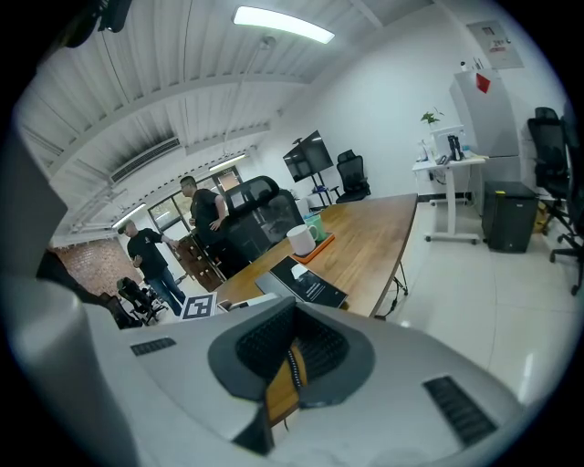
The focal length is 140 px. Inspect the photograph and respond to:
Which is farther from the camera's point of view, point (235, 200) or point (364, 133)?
point (364, 133)

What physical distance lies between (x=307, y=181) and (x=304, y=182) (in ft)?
0.346

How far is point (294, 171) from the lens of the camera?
2863 millimetres

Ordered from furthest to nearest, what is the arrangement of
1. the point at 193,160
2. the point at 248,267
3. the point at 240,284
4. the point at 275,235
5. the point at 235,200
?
the point at 193,160, the point at 275,235, the point at 235,200, the point at 248,267, the point at 240,284

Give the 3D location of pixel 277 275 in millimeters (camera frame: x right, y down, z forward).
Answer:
(-36, 105, 318)

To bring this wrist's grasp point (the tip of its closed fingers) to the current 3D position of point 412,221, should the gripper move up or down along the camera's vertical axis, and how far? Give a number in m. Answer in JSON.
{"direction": "up", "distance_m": 0.091}

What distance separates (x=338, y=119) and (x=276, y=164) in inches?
86.79

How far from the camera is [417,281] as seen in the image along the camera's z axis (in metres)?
0.796

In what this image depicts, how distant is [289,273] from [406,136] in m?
2.162

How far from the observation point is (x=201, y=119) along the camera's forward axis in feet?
5.705

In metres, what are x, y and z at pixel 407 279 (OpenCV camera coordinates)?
(0.890, 0.372, 0.861)

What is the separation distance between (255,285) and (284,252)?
0.203 metres

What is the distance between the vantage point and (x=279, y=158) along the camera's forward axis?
341.3 centimetres

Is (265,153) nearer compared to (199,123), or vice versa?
(199,123)

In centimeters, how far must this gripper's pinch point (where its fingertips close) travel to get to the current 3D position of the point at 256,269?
51.6

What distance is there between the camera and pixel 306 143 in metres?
2.274

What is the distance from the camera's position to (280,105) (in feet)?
7.986

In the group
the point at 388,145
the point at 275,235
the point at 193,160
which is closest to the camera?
the point at 275,235

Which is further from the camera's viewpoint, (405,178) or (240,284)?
(405,178)

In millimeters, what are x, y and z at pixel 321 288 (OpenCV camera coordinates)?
(60, 120, 275)

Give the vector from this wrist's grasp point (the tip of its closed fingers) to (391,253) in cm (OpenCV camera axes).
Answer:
(26.6, 0.2, 20.8)

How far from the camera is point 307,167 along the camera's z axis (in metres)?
2.544

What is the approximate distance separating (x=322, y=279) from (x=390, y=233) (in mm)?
281

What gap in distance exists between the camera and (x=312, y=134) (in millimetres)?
2083

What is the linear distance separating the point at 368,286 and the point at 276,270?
21.8 cm

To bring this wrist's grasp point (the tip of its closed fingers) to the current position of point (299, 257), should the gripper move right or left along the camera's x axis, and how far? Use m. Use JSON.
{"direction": "right", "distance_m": 0.030}

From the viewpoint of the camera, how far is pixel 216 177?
402.2 cm
